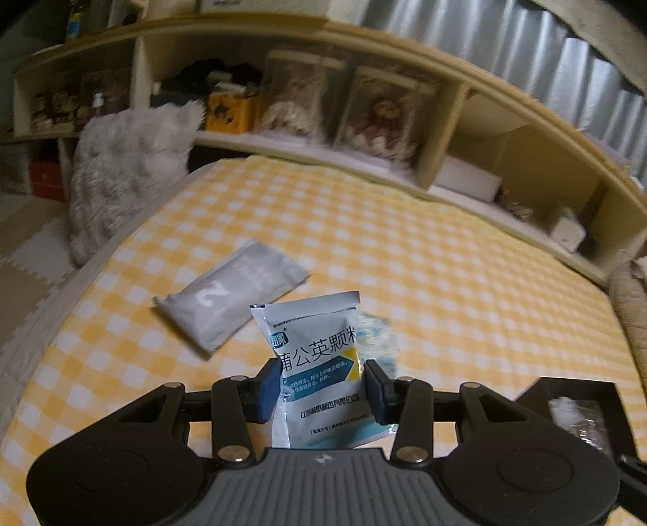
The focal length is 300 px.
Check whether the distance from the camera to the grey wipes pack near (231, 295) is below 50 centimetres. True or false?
True.
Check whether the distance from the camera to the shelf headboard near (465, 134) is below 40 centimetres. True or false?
False.
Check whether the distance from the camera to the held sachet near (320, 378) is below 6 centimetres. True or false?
False.
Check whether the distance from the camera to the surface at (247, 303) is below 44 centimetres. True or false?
True.
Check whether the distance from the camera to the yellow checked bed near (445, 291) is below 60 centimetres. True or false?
True.
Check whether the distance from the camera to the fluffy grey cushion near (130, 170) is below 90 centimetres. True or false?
True.
